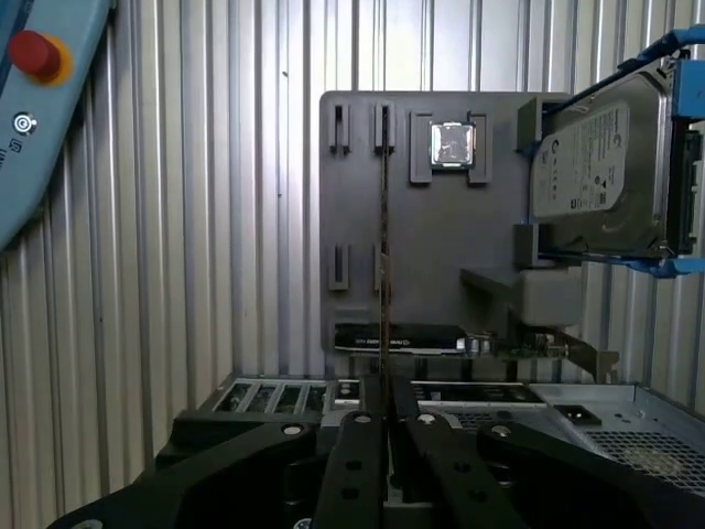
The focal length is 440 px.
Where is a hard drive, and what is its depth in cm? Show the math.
Pixel: (600, 165)
Endpoints: (611, 255), (619, 79)
Size in pixels = sqrt((619 - 611)^2 + (255 - 79)^2) = 176 px
Real size ≈ 9.8 cm
Depth = focal length * real size / size in pixels = 440 * 9.8 / 176 = 24.5 cm
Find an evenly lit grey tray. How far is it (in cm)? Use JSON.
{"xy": [441, 254], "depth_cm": 35.6}
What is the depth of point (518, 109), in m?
0.343
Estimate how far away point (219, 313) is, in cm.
36.7
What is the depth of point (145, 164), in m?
0.356
